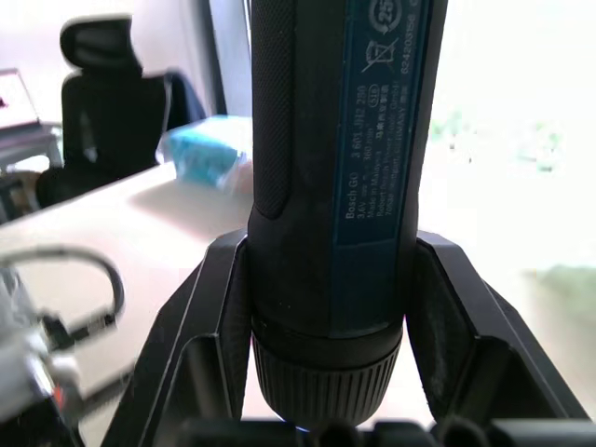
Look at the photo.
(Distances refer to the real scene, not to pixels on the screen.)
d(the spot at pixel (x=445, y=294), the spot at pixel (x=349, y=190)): 26 millimeters.
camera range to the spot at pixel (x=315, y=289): 72 millimeters.
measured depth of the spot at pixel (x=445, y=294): 66 millimeters.
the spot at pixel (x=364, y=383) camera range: 80 millimeters.
